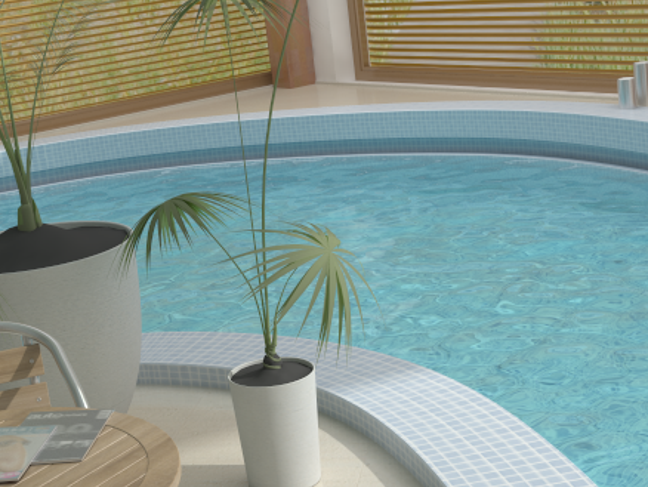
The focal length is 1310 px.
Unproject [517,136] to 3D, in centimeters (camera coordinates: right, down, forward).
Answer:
(133, -74, 925)

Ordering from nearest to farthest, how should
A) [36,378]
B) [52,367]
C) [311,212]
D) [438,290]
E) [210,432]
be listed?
[36,378] → [52,367] → [210,432] → [438,290] → [311,212]

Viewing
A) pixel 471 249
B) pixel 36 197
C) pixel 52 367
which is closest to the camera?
pixel 52 367

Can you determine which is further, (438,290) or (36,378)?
(438,290)

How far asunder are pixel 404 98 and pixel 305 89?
5.12ft

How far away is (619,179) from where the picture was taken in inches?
325

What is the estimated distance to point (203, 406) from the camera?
444cm

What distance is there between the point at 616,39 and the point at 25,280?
13636mm

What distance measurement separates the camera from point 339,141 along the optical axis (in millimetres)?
10157

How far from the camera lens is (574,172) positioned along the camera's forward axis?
8613 mm

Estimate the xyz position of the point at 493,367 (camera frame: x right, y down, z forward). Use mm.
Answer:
(659, 484, 5277)

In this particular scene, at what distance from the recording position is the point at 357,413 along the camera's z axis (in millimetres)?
4091

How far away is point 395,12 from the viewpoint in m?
12.1

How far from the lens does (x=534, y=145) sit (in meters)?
9.28

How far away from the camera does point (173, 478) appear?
2.10m

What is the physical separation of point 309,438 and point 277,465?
0.12m

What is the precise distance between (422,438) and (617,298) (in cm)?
243

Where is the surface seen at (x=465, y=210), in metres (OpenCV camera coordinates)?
(0.83, -0.20, 7.90)

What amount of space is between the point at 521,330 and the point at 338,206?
2879 mm

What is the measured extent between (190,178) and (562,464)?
665 cm

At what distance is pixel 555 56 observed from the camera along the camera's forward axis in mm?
16928

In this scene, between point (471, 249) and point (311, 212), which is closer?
point (471, 249)

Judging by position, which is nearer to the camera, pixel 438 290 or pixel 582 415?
pixel 582 415
